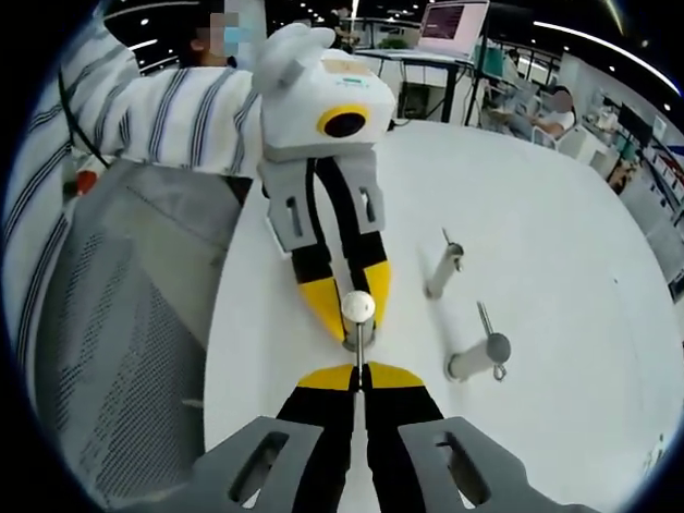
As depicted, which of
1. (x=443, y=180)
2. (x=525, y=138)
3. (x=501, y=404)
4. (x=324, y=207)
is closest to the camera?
(x=501, y=404)

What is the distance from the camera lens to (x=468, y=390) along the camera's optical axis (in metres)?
0.14

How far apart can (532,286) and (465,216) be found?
0.12 metres

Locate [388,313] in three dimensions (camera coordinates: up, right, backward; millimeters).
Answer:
(-47, 39, -186)

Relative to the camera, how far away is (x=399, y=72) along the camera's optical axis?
1.32m

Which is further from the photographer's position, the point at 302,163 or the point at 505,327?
the point at 505,327

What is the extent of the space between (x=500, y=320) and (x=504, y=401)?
7.7 cm

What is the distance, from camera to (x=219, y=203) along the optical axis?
25.5 centimetres

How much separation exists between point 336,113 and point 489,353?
14.8cm

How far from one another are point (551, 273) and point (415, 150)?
0.29 meters

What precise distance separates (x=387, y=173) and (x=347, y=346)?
9.59 inches

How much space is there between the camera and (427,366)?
0.16m

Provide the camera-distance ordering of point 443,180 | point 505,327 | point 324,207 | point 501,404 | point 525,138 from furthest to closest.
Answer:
1. point 525,138
2. point 443,180
3. point 324,207
4. point 505,327
5. point 501,404

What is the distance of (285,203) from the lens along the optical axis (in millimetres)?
136

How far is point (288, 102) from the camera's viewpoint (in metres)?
0.09

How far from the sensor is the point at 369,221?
15.7 centimetres

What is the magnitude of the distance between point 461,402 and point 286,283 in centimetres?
18.2

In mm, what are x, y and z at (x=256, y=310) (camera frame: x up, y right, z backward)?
(-48, -77, -192)

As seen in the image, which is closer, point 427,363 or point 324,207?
point 427,363

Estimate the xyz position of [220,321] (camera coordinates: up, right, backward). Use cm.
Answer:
(-5.9, -11.3, -18.6)

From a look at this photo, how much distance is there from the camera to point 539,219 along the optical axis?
0.25 meters

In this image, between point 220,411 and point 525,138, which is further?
point 525,138

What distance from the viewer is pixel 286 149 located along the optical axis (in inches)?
4.47
